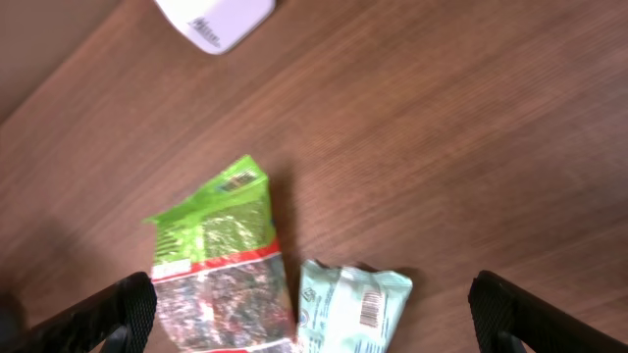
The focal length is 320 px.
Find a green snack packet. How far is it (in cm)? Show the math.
Location: (351, 299)
Edge pixels: (299, 305), (399, 315)
Size in the image = sqrt((399 - 299)^2 + (315 - 305)^2) = 100 px
Real size: about 7.5 cm
Distance = focal length * real size / size in the image = 320 * 7.5 / 100 = 24.0 cm
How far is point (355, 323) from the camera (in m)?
0.228
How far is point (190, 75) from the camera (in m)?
0.347
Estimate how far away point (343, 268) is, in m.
0.256
